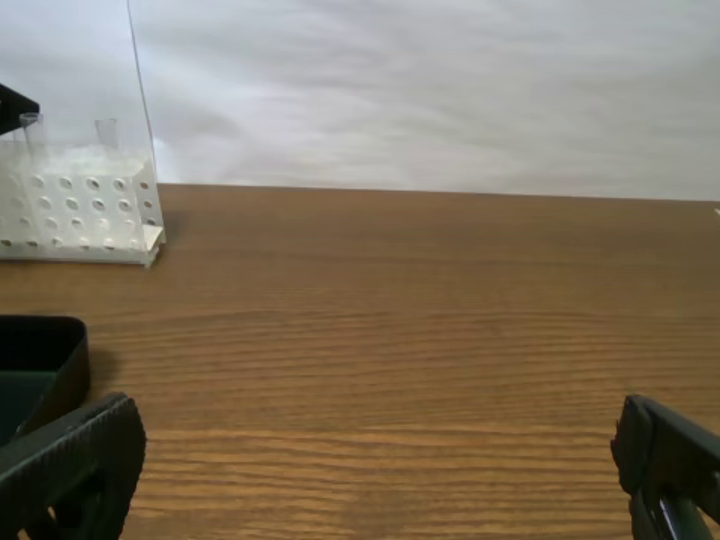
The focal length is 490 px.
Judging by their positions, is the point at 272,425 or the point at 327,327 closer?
the point at 272,425

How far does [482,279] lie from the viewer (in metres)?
0.470

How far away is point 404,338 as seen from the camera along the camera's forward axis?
0.390m

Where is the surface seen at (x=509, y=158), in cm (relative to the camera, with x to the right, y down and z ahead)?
(19.1, -14.3, 62.1)

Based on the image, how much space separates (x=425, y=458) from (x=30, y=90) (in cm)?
57.2

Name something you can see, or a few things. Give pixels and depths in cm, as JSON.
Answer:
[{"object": "rack", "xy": [42, 210], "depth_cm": 43.6}]

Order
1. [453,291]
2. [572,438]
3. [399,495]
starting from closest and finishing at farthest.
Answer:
1. [399,495]
2. [572,438]
3. [453,291]

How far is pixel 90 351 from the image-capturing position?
1.185 ft

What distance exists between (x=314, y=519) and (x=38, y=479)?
0.212 metres

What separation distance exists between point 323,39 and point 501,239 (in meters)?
0.294

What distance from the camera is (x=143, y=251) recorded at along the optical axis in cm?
46.0

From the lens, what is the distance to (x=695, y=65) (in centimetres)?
56.4

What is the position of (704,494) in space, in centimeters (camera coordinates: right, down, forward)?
(5.1, 3.3, 7.0)

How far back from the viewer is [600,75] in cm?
56.9

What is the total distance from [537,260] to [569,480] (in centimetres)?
26.8

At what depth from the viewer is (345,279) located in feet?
1.507

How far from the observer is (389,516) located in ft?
0.859

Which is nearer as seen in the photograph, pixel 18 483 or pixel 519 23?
pixel 18 483
